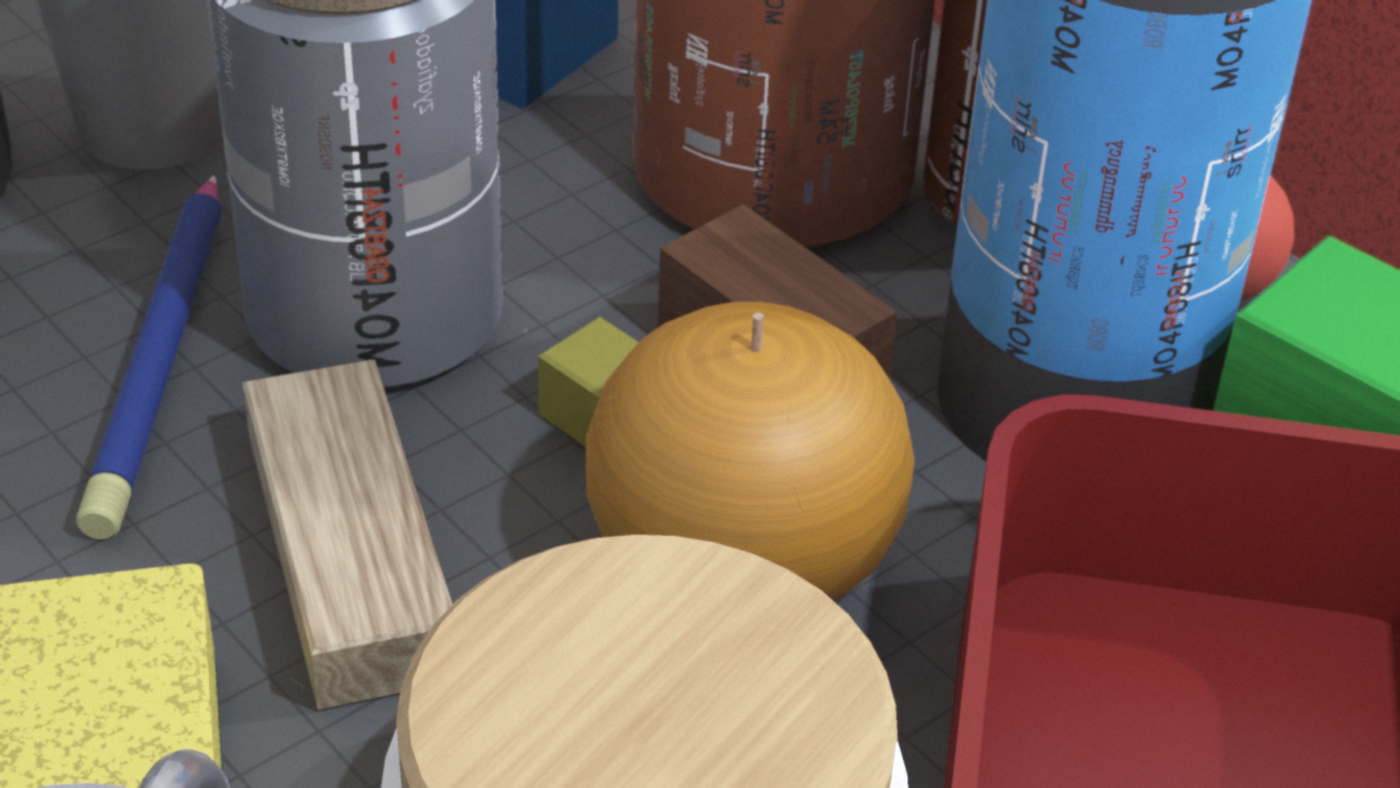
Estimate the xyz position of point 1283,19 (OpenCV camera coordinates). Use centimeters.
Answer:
(13.4, -8.6, 55.4)

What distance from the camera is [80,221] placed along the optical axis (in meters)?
0.713

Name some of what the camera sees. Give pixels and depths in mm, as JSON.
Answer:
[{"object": "marker", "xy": [150, 367], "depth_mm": 650}]

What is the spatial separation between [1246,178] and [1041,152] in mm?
51

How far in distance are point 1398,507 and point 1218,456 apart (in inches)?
1.79

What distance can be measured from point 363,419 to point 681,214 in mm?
135

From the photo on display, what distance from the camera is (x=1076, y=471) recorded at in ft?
1.938

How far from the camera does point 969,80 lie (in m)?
0.685

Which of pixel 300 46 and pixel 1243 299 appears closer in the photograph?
pixel 300 46

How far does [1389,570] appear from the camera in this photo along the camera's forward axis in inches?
23.42

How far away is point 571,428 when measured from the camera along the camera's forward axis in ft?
2.124

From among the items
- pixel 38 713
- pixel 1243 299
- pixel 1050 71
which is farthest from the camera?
pixel 1243 299

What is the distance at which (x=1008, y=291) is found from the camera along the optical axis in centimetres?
61.0

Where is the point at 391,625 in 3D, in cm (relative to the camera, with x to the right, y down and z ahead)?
(-7.3, 5.5, 56.9)

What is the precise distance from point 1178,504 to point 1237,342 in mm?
46

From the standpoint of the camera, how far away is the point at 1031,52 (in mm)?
566

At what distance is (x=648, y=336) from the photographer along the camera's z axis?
1.926 feet

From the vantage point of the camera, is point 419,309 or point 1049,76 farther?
point 419,309
